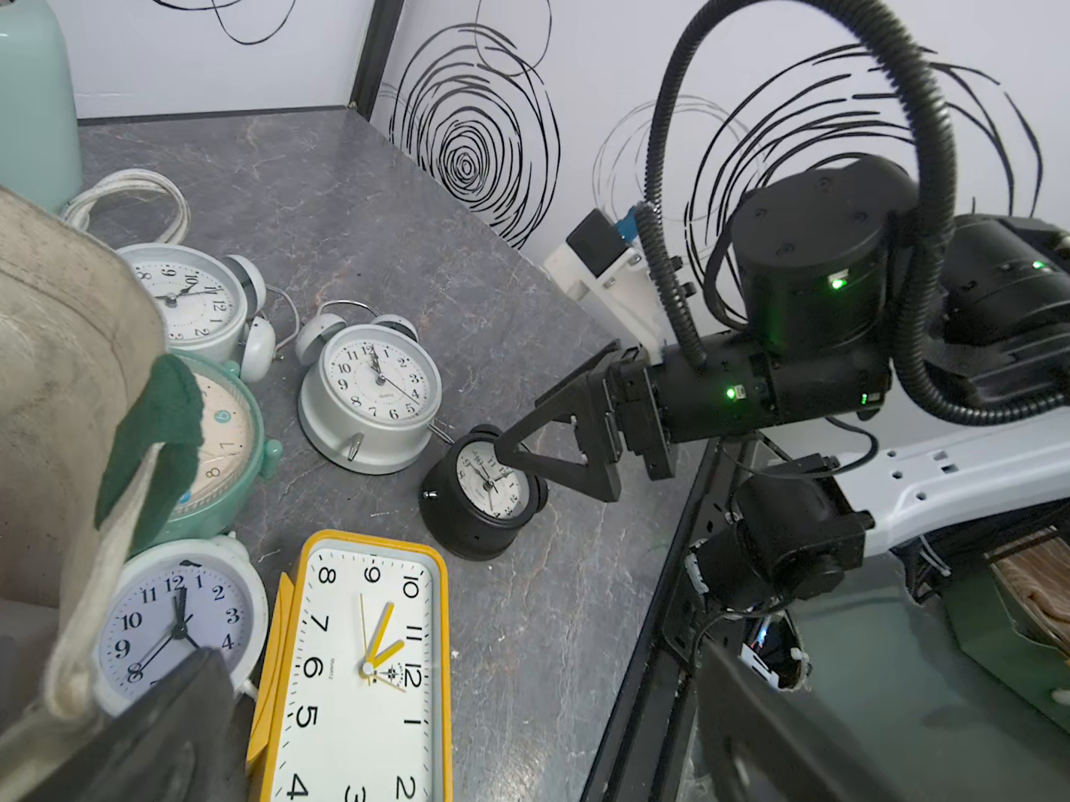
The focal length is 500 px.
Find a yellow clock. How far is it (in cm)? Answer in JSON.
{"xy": [350, 745], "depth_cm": 26.7}
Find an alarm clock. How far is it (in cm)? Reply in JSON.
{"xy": [371, 394], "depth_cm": 40.2}
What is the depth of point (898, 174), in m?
0.205
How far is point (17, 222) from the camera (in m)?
0.177
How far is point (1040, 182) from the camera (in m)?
0.481
